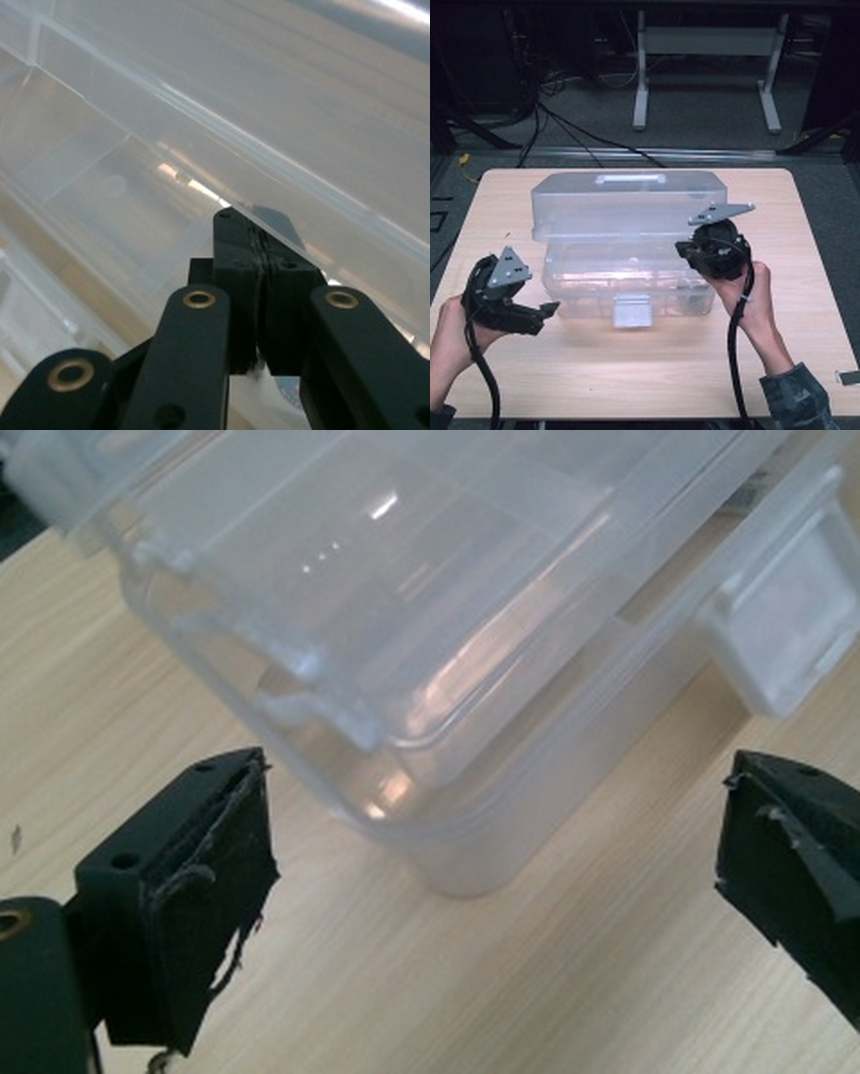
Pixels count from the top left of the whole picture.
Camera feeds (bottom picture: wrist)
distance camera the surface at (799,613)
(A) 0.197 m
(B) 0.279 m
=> A
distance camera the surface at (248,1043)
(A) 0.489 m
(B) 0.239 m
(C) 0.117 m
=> B
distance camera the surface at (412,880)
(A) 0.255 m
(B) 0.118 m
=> A
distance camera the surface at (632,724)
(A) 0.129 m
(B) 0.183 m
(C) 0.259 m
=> C
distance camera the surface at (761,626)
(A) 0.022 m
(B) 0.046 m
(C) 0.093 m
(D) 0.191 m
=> D
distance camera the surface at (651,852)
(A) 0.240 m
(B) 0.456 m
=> A
